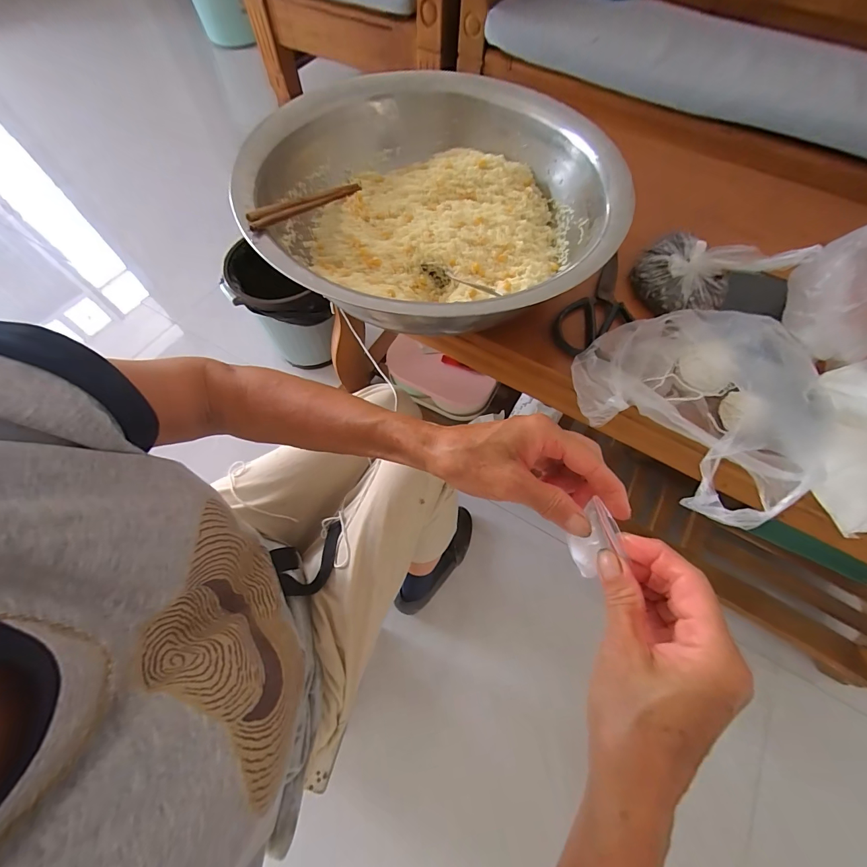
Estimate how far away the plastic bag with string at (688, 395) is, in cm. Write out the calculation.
Opposite edges: (577, 403), (827, 403)
Real size ≈ 25.0 cm
Apparent size = 827 - 577 = 250 px
Focal length ≈ 370 px
Depth = focal length · real size / apparent size = 370 · 25.0 / 250 = 37.0 cm
